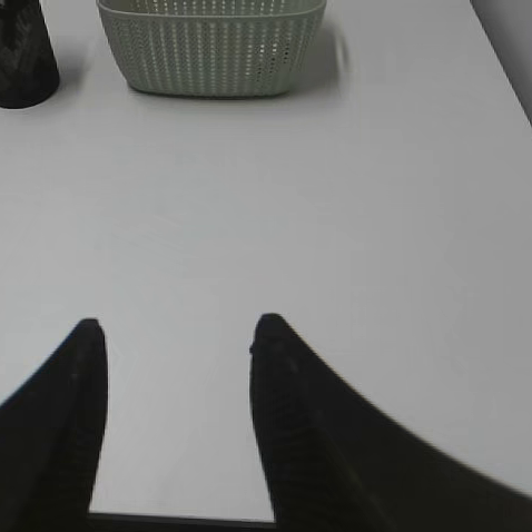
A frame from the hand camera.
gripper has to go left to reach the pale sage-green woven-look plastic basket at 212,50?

no

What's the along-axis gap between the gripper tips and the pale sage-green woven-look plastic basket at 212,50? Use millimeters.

approx. 379 millimeters

